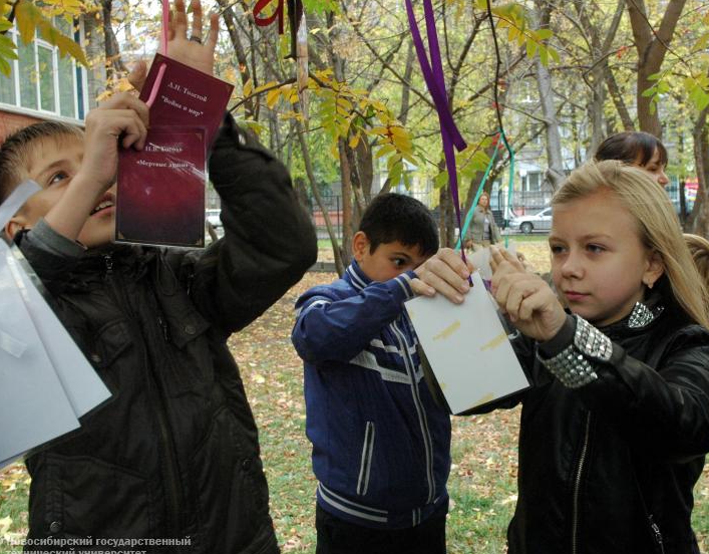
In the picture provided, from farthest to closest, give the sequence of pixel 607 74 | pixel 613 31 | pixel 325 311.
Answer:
pixel 607 74 > pixel 613 31 > pixel 325 311

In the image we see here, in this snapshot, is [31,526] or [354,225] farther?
[354,225]

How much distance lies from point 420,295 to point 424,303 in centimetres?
3

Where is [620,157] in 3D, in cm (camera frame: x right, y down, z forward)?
(93, -42, 250)

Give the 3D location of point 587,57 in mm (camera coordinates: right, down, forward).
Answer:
(2989, -2814, 9147)

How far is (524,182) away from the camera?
3349 centimetres

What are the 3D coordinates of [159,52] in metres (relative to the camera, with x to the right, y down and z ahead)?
(-0.33, -0.38, 1.21)

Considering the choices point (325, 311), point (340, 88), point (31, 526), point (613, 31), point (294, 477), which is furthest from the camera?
point (613, 31)

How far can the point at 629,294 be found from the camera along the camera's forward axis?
59.6 inches

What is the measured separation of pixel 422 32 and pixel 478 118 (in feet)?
24.6

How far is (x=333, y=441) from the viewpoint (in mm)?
2026

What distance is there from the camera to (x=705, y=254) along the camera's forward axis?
1861 mm

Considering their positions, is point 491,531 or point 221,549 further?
point 491,531

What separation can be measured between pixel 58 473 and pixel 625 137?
2135mm

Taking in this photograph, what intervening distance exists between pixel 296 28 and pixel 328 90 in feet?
5.54

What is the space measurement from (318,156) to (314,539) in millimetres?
16828

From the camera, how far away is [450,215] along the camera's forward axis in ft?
28.0

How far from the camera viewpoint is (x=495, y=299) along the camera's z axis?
4.25 feet

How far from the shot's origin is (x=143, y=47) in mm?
9284

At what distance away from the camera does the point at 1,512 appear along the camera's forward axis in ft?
13.1

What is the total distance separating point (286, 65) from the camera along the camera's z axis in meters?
8.68

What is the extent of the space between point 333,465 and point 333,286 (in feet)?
1.74

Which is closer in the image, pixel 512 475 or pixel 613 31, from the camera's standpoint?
pixel 512 475
